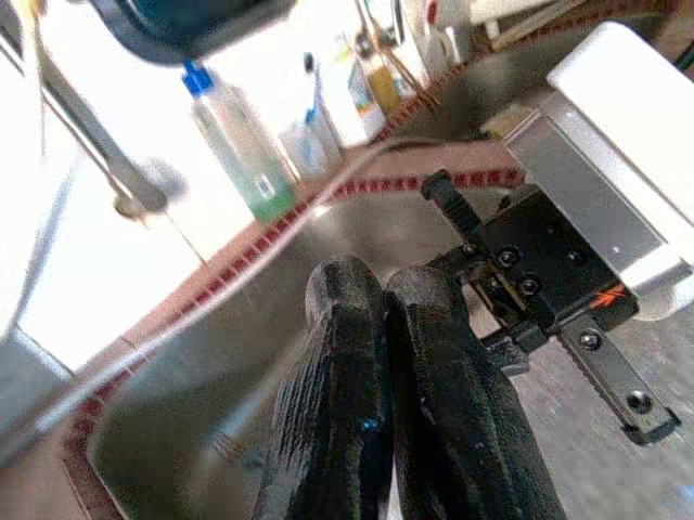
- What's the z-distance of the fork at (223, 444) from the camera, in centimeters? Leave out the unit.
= 48.5
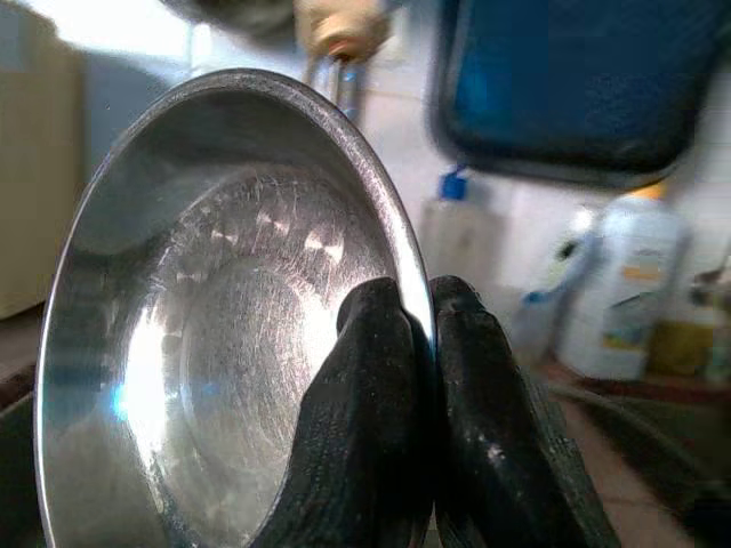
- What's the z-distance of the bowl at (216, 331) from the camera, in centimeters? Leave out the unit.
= 17.1
